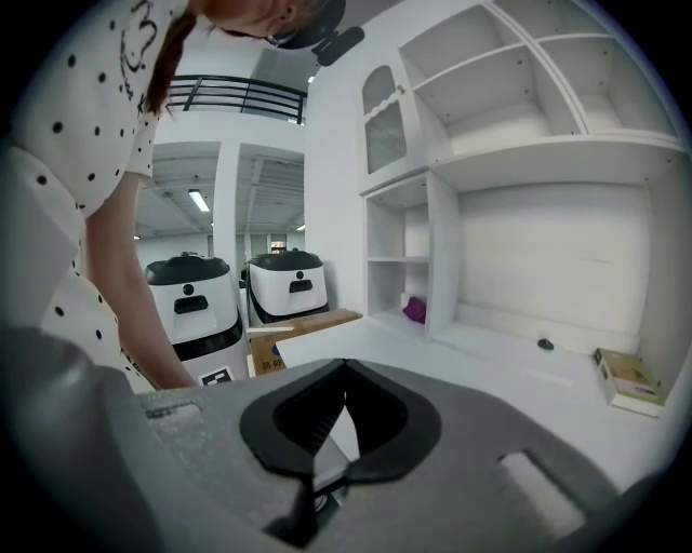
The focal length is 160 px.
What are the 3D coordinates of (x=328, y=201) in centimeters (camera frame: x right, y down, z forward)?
(-17.0, -64.4, 130.3)

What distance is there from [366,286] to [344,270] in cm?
56.9

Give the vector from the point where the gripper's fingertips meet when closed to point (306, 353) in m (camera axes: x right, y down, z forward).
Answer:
(-0.108, 0.158, 0.314)

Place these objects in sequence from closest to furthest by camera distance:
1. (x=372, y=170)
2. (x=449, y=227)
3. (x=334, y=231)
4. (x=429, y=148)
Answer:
(x=429, y=148) → (x=449, y=227) → (x=372, y=170) → (x=334, y=231)

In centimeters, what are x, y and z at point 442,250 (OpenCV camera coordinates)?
(27.1, -7.9, 42.9)

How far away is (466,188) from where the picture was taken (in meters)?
0.449

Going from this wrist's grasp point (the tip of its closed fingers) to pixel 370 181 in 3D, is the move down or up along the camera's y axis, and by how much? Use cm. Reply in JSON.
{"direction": "up", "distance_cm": 39.6}

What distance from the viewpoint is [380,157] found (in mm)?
486

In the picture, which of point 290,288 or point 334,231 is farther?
point 334,231

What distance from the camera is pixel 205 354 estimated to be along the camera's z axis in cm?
63.4

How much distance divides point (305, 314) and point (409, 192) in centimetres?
93.8

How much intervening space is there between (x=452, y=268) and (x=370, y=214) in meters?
0.355

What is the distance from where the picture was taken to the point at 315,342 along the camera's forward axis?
47.9 centimetres

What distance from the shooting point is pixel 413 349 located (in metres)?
0.414

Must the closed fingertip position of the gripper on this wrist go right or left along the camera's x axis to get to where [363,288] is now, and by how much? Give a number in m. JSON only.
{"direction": "right", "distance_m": 0.069}

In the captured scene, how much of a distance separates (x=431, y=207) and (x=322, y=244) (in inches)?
46.08

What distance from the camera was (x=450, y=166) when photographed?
338mm

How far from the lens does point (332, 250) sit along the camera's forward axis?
51.94 inches

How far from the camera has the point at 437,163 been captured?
1.142 ft

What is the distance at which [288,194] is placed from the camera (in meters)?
3.312

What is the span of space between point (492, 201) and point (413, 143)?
1.077 feet

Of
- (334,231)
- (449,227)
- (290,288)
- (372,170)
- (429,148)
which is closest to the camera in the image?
(429,148)

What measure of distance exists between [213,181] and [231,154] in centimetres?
175.9

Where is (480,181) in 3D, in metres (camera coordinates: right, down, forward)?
(0.411, -0.298, 0.384)

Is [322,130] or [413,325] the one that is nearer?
[413,325]

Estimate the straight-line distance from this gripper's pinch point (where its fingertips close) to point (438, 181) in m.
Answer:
0.514

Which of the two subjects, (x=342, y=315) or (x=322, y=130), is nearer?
(x=342, y=315)
